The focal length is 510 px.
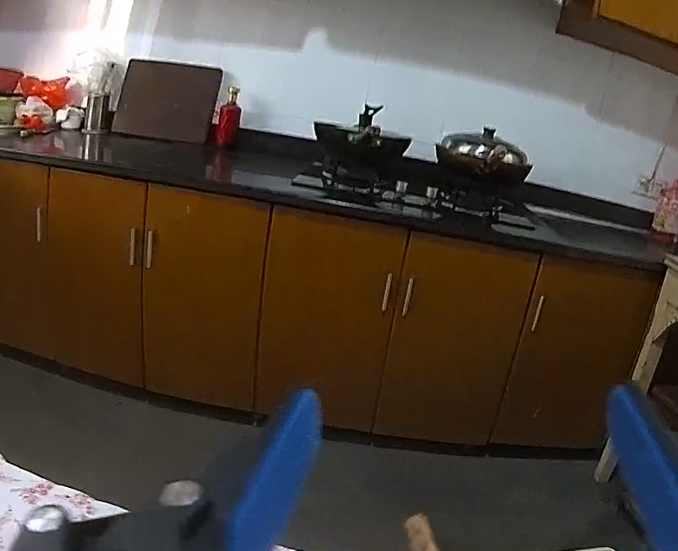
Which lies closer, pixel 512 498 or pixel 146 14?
pixel 512 498

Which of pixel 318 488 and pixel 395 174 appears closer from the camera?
pixel 318 488

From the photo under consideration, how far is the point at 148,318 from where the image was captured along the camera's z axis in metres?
1.50

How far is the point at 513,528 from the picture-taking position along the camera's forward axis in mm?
1250

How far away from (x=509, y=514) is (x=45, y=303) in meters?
1.61

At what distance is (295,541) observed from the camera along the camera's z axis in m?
1.15

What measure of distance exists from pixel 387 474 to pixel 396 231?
722mm

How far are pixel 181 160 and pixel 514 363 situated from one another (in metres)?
1.21

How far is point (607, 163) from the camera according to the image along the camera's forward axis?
1778mm

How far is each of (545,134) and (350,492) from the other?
1.45 meters

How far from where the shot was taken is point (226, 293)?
145.5 centimetres

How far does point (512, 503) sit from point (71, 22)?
2.49 metres

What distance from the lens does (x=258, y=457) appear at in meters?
0.10

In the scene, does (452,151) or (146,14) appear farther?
(146,14)

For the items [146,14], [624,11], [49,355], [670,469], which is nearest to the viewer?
[670,469]

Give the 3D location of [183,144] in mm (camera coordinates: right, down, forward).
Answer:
(-596, -471, 1804)

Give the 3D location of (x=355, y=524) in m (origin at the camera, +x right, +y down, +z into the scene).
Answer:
(0.014, 0.654, 1.237)

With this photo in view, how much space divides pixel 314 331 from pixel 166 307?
1.515 feet

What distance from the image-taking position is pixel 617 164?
1774 millimetres

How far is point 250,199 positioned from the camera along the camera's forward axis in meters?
1.37

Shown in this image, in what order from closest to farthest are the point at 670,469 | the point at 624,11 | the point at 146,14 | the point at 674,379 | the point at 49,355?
1. the point at 670,469
2. the point at 624,11
3. the point at 674,379
4. the point at 49,355
5. the point at 146,14

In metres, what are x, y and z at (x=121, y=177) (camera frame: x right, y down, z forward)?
(-0.648, -0.271, 1.378)

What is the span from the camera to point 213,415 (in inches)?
63.42
